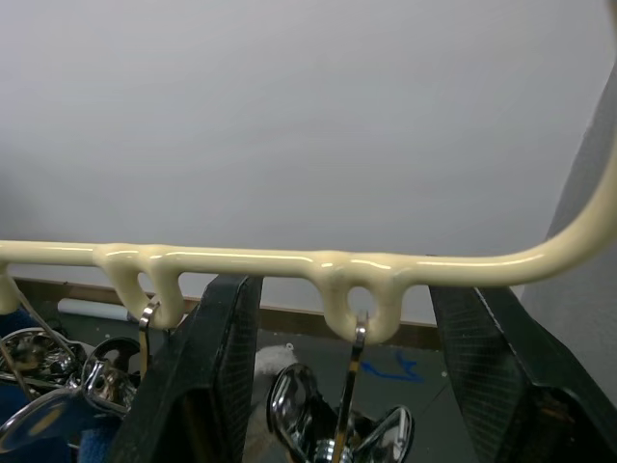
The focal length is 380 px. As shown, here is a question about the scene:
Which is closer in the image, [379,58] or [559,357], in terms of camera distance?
[559,357]

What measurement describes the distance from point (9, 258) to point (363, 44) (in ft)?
2.101

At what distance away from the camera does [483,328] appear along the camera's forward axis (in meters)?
0.072

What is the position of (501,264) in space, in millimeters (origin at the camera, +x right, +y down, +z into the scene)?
(31, 6, 60)

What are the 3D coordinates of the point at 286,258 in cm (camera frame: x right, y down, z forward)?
(-0.4, 0.6, 7.3)

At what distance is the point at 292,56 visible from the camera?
65.2 cm

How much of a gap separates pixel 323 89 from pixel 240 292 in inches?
25.52

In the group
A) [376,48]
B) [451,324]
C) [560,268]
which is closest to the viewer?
[560,268]

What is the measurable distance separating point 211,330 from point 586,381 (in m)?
0.064

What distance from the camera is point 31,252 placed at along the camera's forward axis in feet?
0.261

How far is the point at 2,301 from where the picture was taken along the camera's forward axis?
0.294ft

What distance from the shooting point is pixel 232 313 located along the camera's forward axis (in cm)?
7.3

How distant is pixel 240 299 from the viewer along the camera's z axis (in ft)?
0.256

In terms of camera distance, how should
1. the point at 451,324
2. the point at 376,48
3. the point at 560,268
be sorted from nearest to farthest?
1. the point at 560,268
2. the point at 451,324
3. the point at 376,48

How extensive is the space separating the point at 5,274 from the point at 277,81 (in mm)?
653

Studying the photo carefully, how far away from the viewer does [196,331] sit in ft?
0.228

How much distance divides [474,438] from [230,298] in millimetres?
57

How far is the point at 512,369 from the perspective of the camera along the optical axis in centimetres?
6.3

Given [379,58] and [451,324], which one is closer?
[451,324]

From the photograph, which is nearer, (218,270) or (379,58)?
(218,270)

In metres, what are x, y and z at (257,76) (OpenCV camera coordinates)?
(-0.093, -0.271, 0.683)

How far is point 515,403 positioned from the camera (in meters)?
0.062
